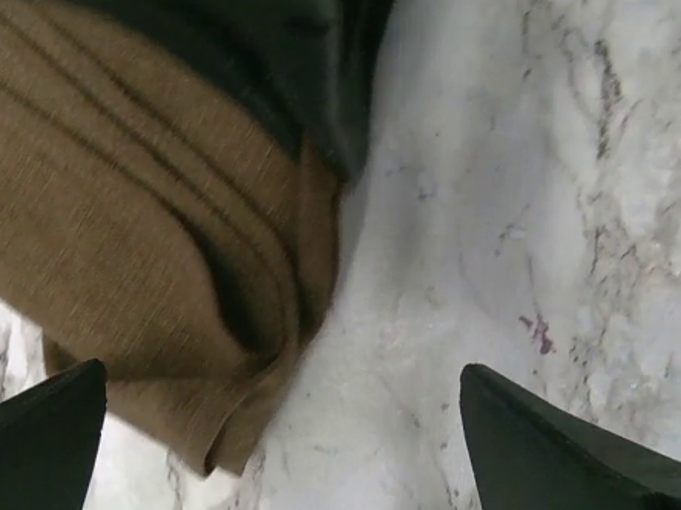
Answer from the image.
Does the surface at [32, 261] lie beyond 10 inches of the camera? True or false? -> False.
Determine whether the surface at [413, 152] is located at a distance greater than 11 inches from the camera. True or false? -> False.
does the camera sit more than 10 inches from the surface at [190, 372]
True or false? -> False.
how about the surface at [212, 428], is it farther than 9.7 inches from the camera
True or false? -> False.
please estimate depth for the surface at [608, 63]
I need it in inches. Roughly is fine. -> 7
From this vantage point, how far off is the surface at [60, 333]? I need it in inches. Roughly is fine. -> 8
How far does the surface at [229, 135] lie from the point of view of this shot? I need it in inches. Roughly is fine. -> 8
